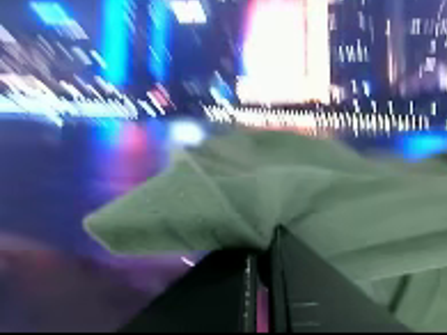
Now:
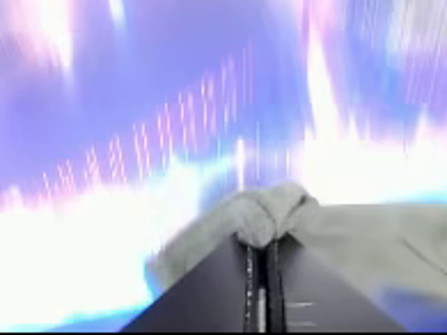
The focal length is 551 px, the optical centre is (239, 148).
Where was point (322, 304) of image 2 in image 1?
on the gripper
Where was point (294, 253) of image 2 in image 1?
on the gripper
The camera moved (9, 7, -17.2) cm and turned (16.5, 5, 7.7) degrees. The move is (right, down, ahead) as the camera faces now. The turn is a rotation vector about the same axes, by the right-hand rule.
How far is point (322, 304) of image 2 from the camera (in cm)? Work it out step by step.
In image 1: it moves with the camera, so can't triangulate
Depth by eye ≈ 11.3 cm
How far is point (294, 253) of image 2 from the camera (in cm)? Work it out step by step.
In image 1: it moves with the camera, so can't triangulate
Depth by eye ≈ 14.1 cm
